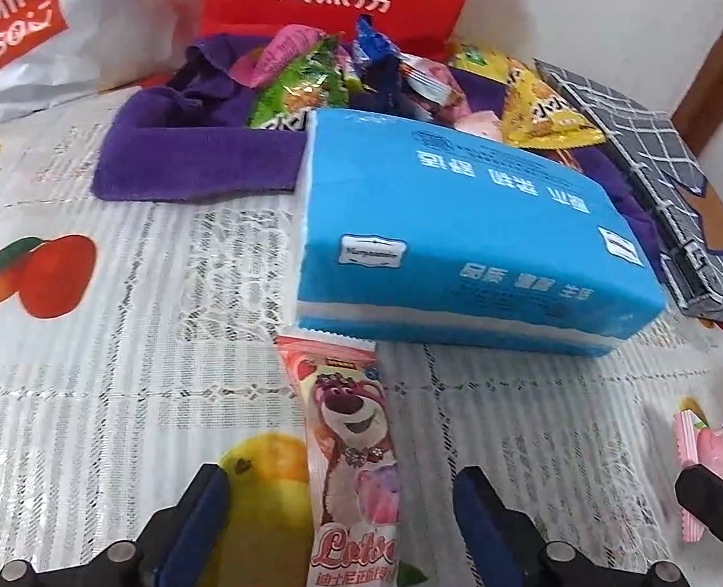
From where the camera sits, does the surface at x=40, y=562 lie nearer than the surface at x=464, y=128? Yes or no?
yes
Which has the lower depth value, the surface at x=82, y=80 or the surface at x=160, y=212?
the surface at x=160, y=212
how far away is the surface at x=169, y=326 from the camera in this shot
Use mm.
143 millimeters
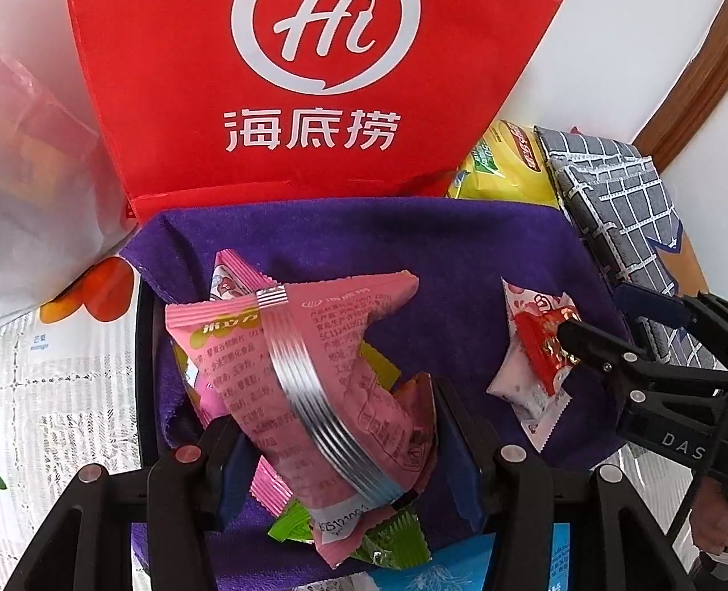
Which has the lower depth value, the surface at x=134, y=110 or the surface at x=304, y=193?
the surface at x=134, y=110
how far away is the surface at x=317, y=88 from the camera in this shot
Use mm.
149 millimeters
